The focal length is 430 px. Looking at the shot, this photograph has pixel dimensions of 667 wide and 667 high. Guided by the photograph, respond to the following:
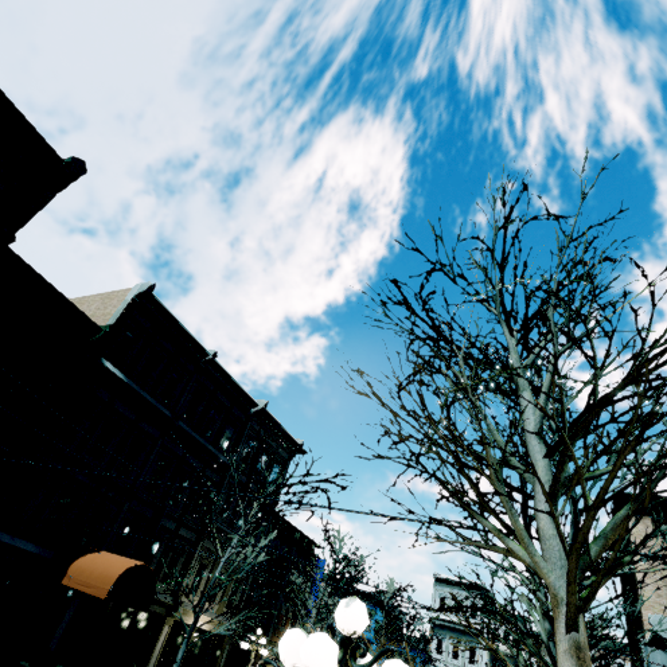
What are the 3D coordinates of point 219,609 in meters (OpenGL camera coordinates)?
(-5.95, -14.37, -22.13)

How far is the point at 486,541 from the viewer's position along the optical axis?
5260mm

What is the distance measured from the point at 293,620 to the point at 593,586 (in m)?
30.5

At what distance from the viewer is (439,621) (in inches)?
1804

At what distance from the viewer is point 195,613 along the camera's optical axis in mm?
15862

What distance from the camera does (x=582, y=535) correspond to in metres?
3.91

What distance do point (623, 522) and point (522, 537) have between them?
1004 millimetres

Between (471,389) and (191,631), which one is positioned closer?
(471,389)

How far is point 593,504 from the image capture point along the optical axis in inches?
153

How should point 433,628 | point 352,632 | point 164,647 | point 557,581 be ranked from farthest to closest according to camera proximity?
point 433,628, point 164,647, point 557,581, point 352,632

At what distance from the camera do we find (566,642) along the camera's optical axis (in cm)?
392

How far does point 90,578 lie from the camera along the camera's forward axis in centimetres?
1375

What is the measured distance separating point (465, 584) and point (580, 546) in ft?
168

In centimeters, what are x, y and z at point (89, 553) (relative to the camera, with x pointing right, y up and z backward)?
(-870, -783, -1496)

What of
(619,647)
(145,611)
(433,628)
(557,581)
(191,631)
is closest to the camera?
(557,581)

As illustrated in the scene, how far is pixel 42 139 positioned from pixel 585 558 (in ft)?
62.7

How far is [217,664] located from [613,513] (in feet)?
74.3

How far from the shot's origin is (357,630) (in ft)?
9.94

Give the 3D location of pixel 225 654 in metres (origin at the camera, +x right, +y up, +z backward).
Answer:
(-5.72, -16.82, -22.36)

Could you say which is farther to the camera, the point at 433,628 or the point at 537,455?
the point at 433,628

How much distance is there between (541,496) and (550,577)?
825mm

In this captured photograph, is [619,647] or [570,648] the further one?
[619,647]

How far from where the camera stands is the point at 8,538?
13975mm
